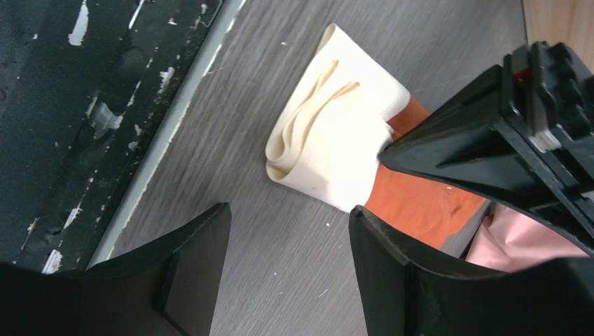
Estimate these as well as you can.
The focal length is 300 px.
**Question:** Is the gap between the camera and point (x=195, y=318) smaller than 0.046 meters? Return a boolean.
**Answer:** False

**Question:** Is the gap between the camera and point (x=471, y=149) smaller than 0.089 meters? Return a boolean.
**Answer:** False

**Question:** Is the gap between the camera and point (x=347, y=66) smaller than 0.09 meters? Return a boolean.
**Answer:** False

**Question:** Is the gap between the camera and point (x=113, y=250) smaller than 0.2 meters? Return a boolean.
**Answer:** True

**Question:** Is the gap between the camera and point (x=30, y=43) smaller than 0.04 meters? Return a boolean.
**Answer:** False

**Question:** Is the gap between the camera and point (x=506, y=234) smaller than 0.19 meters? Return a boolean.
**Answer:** False

